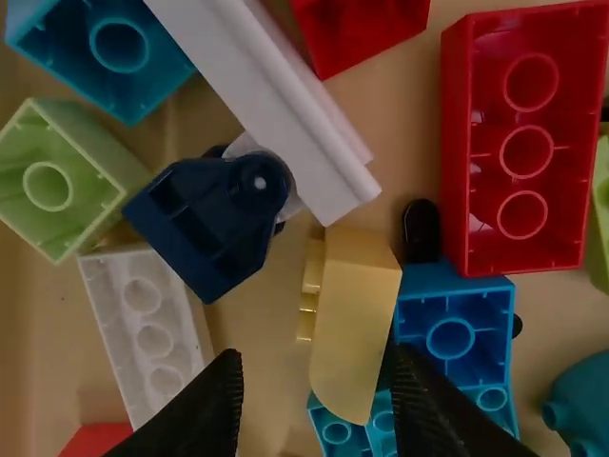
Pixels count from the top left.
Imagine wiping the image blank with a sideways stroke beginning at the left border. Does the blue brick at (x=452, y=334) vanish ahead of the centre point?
No.
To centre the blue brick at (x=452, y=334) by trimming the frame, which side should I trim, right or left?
Left.
